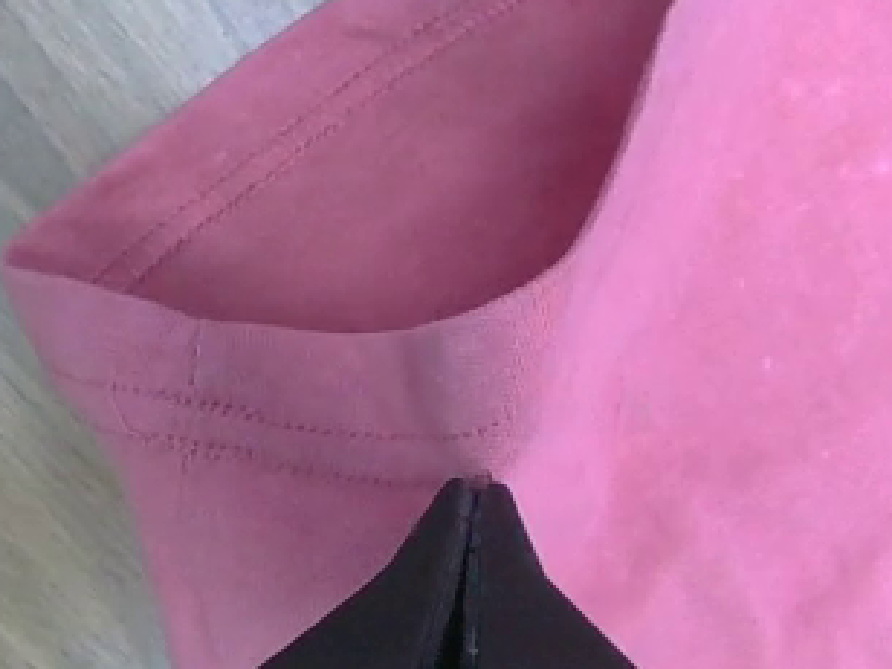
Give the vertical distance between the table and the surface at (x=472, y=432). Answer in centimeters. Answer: Roughly 1.9 cm
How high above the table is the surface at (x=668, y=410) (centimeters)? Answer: Roughly 0.0 cm
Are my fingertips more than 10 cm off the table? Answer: No
